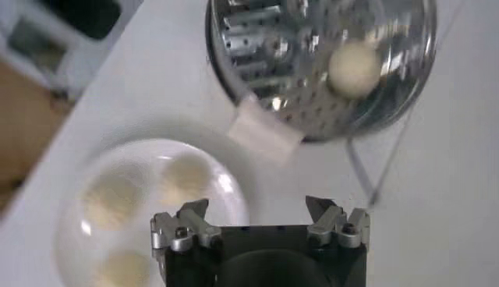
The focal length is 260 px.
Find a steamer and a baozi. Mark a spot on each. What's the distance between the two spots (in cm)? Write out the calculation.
Steamer: at (257, 46), depth: about 35.4 cm
Baozi: at (353, 68), depth: about 34.2 cm
Difference in the image plane: about 13.2 cm
Depth difference = 35.4 - 34.2 = 1.2 cm
Total distance = sqrt(difference in the image plane^2 + depth difference^2) = sqrt(13.2^2 + 1.2^2) = 13.3 cm
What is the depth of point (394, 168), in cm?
56.4
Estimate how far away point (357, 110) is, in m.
0.376
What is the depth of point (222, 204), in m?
0.475
